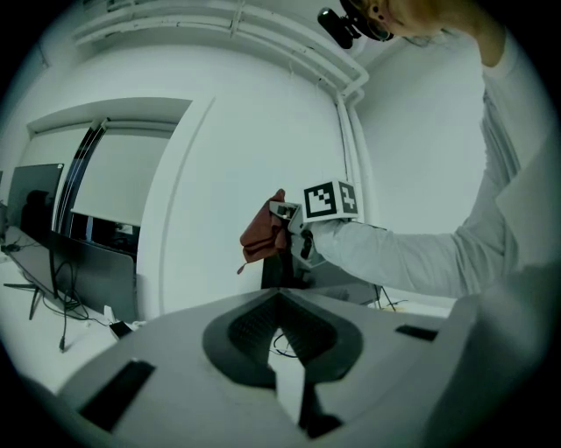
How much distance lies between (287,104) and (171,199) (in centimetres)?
96.8

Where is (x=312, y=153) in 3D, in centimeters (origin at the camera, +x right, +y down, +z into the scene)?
(21.4, -45.9, 78.1)

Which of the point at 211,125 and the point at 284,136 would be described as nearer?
the point at 211,125

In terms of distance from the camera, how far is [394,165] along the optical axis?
2.938 ft

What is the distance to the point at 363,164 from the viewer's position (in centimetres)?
97.1

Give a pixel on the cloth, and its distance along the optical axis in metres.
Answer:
[261, 234], 0.333 metres

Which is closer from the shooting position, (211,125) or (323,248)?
(323,248)

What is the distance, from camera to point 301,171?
0.722m

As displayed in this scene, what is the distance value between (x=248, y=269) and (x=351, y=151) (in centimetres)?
105.4

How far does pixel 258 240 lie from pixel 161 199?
41.4 cm

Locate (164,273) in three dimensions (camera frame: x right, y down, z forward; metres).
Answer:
(-0.436, 0.187, 0.392)

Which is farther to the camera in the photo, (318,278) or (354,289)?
(354,289)

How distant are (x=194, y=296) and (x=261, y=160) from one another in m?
0.677

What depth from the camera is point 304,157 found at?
747mm

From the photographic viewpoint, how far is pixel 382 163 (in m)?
0.997

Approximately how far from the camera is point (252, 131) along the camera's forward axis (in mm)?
616

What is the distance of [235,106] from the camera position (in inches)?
23.18

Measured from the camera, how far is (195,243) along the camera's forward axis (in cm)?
46.0
